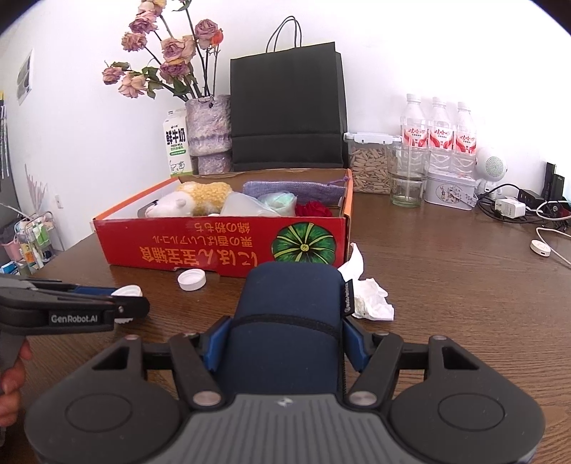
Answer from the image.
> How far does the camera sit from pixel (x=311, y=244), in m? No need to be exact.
about 0.23 m
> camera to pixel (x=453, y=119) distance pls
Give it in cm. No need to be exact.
about 44 cm
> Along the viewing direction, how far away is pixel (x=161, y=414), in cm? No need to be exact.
about 5 cm
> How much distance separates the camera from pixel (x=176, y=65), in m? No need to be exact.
about 0.42 m
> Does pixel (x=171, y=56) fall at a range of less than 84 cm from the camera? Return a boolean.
true
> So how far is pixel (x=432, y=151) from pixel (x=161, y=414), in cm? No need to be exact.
about 61 cm
